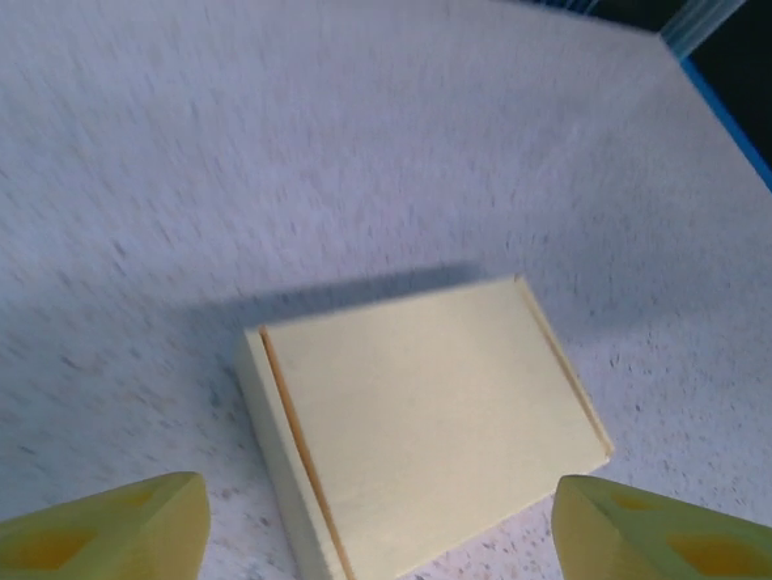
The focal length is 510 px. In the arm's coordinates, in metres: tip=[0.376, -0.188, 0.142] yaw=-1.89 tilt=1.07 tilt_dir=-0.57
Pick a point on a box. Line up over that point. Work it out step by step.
Box: pixel (415, 419)
Spot straight below the gripper: (239, 559)
Error right in the picture ≈ 0.055 m
Error up in the picture ≈ 0.052 m
Picture right, in the arm's axes = (cos(yaw), sin(yaw)) = (cos(-1.89), sin(-1.89)) = (-0.314, -0.949)
Picture up, in the arm's axes = (-sin(yaw), cos(yaw)) = (0.949, -0.314)
Move = error right * picture right + error up * picture up = 0.055 * (-0.314, -0.949) + 0.052 * (0.949, -0.314) = (0.032, -0.069) m
New position = tip + move = (0.376, -0.188) + (0.032, -0.069) = (0.408, -0.257) m
Distance to move = sqrt(0.032^2 + (-0.069)^2) = 0.076 m
Lined up to begin with (within 0.02 m)? 0.076 >= 0.02, so no
